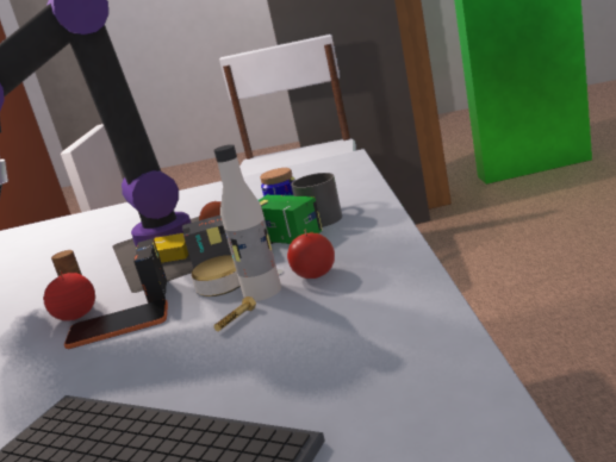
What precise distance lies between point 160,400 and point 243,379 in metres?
0.101

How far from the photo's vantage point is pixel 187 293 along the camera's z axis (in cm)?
103.5

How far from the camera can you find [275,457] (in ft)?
1.975

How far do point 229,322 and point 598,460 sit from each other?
34.95 inches

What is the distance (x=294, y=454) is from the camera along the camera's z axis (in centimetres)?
59.7

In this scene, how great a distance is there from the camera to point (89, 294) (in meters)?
1.021

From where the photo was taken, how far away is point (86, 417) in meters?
0.733

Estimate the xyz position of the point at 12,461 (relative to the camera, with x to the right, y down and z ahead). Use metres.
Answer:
(-0.312, 0.243, 0.687)

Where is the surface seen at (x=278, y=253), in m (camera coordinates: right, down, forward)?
(-0.052, 0.038, 1.112)

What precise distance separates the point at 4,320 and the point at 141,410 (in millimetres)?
501

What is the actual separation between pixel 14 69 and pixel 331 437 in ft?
2.826

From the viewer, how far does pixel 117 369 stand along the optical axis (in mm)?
855

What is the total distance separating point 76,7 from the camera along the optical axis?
1.108 metres

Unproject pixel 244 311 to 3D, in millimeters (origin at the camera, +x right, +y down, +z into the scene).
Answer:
(-90, 115, 916)

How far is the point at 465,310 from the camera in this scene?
79.9 cm

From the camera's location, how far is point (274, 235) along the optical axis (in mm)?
1153

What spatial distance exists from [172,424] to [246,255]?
0.301 metres

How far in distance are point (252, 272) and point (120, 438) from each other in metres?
0.322
